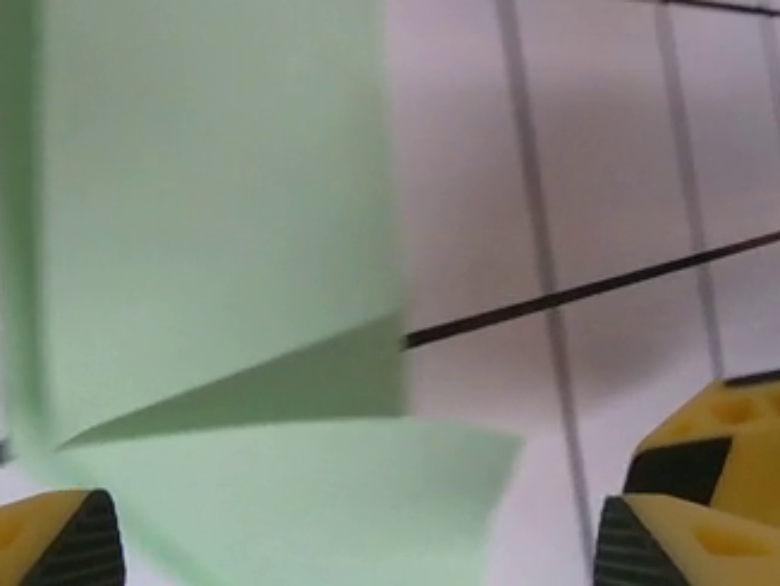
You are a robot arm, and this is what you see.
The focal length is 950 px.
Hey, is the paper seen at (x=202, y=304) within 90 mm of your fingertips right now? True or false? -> false
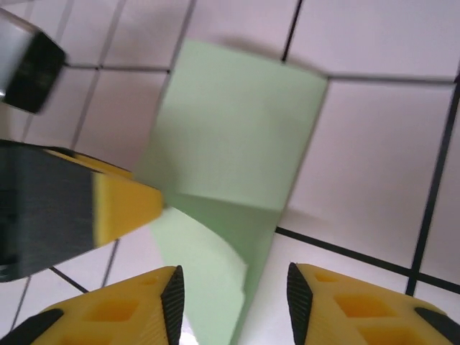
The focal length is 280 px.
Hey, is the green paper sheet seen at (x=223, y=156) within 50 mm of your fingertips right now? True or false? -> false
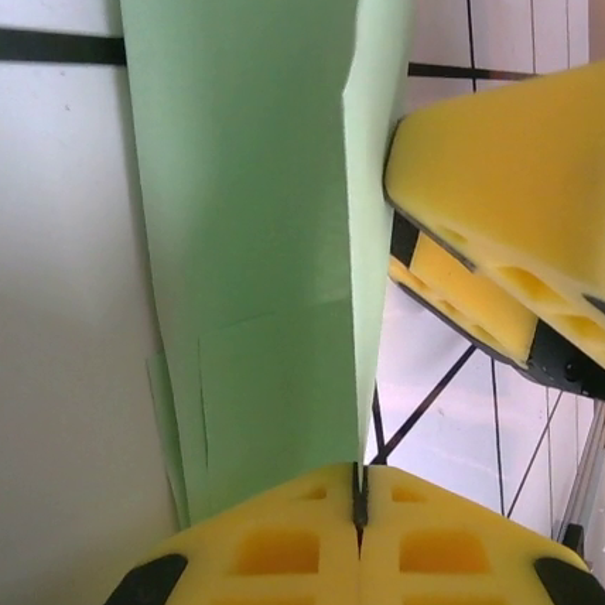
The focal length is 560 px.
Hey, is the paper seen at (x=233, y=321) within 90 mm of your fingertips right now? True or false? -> true
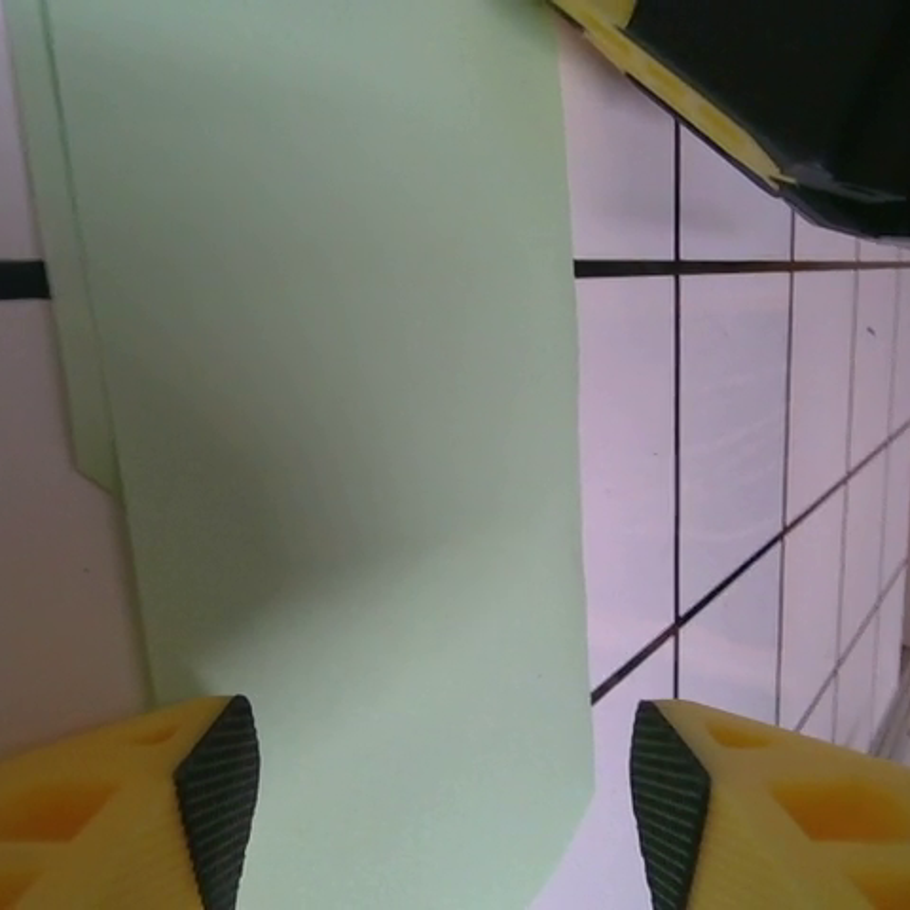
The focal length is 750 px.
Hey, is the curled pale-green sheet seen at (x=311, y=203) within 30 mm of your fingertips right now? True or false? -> false
